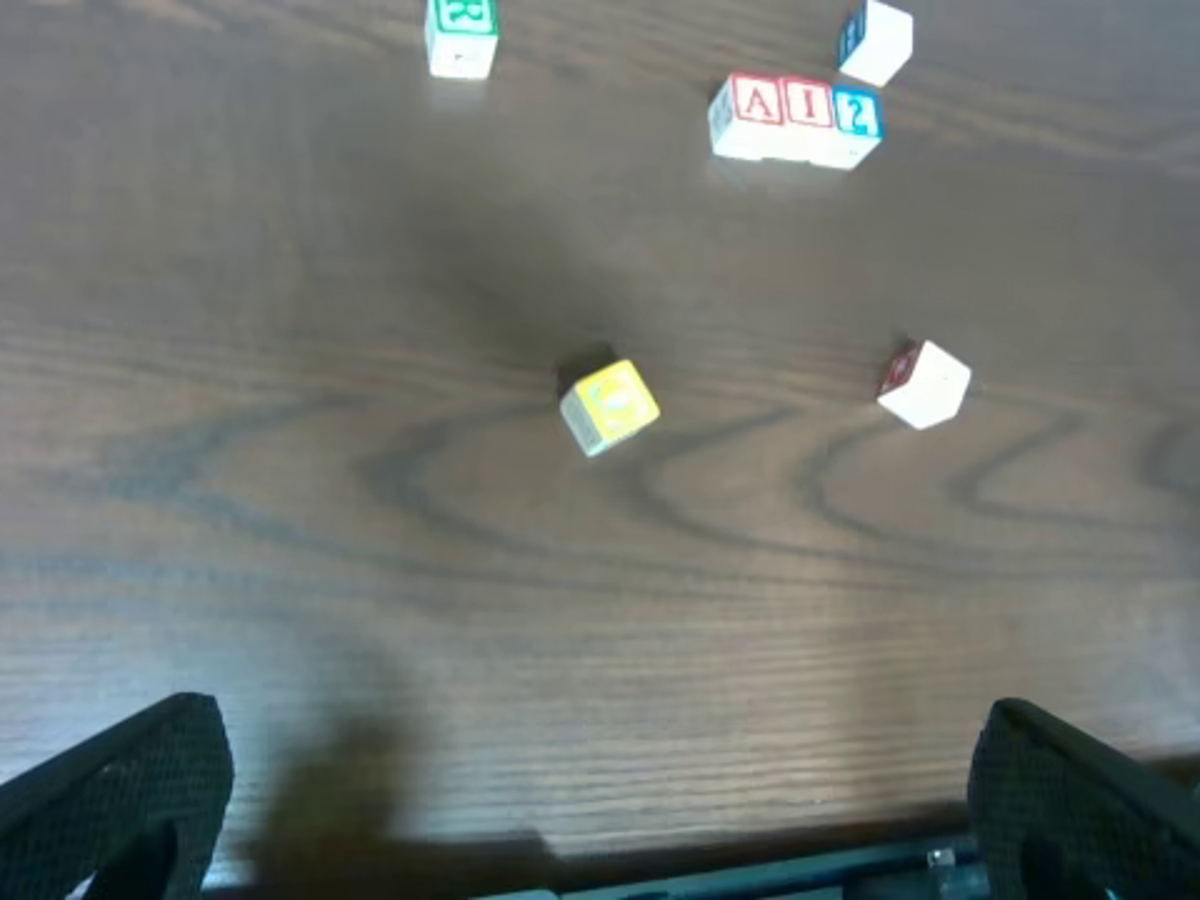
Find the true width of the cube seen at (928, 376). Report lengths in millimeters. 42 mm
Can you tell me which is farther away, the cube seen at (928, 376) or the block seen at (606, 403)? The cube
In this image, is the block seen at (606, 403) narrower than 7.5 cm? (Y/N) Y
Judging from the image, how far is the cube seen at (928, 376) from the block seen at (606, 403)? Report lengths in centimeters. 17.5 cm
